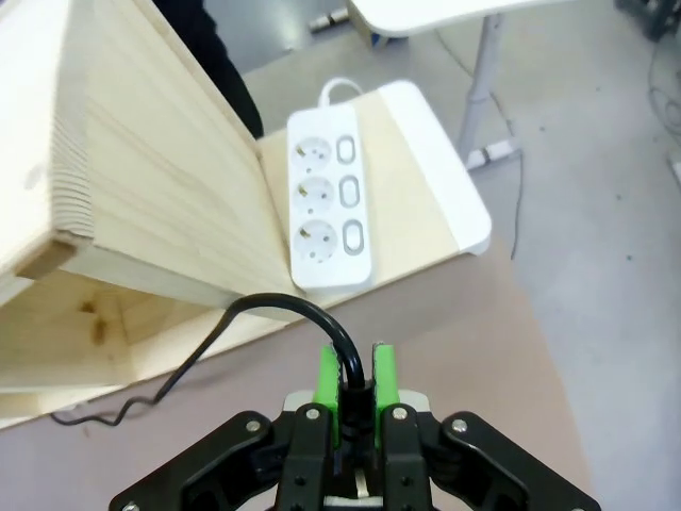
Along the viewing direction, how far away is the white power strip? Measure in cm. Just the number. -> 33.8
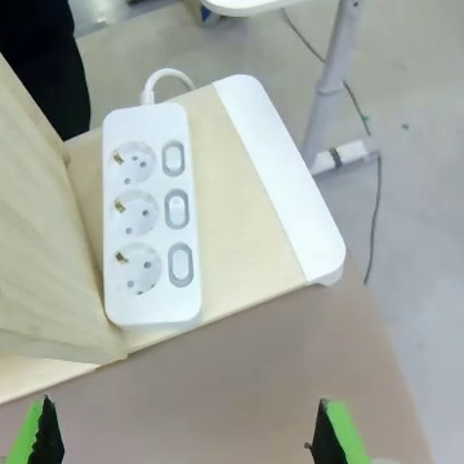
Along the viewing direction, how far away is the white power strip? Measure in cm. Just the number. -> 34.4
